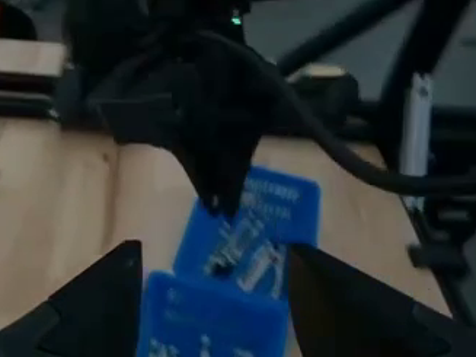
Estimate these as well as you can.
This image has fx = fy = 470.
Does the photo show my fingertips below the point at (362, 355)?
no
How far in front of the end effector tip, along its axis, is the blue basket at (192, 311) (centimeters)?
23.9 centimetres
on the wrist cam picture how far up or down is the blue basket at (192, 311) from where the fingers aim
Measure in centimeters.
18.0 centimetres down
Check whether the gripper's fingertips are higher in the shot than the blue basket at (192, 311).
yes
